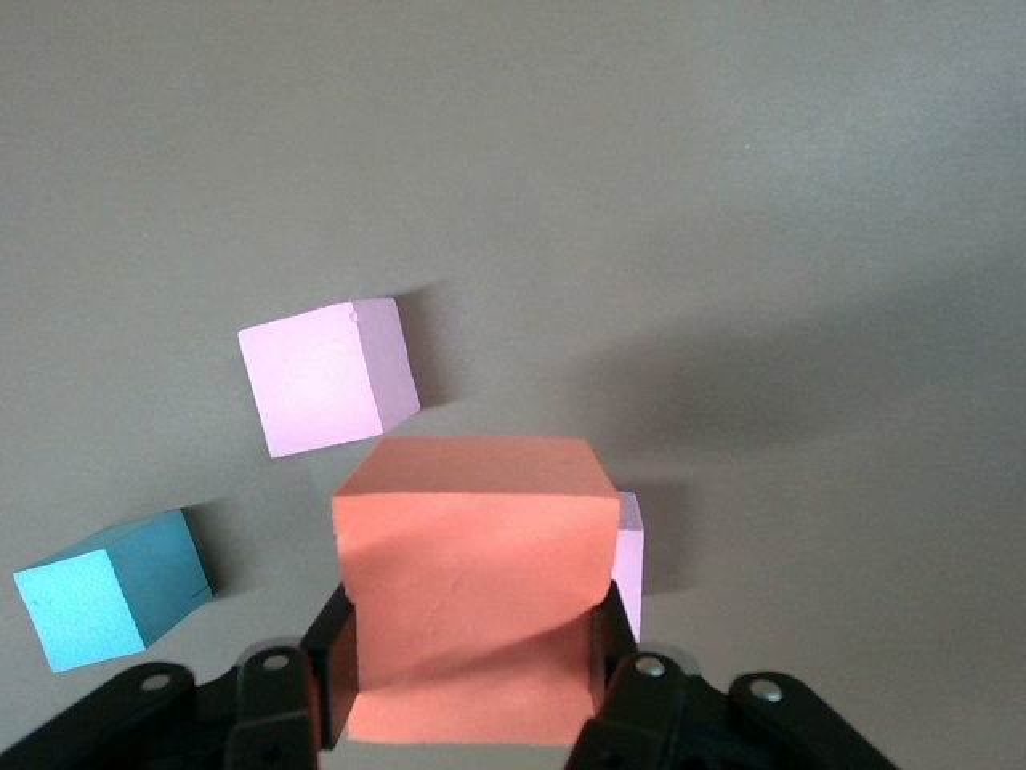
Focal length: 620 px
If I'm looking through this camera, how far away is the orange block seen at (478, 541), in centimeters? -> 13.4cm
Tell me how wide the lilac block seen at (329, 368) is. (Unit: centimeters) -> 7.8cm
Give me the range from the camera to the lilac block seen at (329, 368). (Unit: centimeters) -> 28.9cm
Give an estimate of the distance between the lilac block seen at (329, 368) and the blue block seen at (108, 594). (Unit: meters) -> 0.175m
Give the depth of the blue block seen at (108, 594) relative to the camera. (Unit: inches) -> 12.7in
